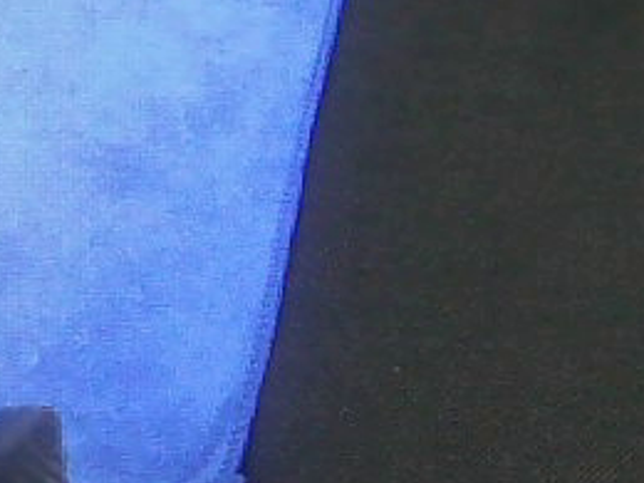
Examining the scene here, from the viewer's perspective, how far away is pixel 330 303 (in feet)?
1.367

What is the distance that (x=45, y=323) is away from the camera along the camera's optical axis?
425 mm

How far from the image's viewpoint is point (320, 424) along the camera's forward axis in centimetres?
39.2

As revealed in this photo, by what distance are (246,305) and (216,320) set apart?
11mm

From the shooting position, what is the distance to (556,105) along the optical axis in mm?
455

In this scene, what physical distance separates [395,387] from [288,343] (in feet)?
0.128

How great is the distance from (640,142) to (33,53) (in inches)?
9.34

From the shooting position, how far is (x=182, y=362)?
1.346 feet

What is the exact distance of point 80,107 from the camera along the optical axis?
479mm

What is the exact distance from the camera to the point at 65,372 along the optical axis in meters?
0.414

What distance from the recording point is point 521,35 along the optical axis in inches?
18.78

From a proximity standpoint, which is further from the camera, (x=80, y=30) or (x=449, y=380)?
(x=80, y=30)

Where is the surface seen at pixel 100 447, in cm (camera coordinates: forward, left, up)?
(39.6, 6.7, -6.3)

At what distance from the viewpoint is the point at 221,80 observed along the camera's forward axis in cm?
48.0

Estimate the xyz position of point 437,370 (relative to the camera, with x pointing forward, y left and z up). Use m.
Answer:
(0.397, -0.037, -0.041)

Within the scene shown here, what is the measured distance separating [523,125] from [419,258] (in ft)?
0.229

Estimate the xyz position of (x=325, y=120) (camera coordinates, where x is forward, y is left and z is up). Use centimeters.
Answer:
(46.3, -0.1, 4.5)

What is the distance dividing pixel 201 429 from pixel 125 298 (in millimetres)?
58
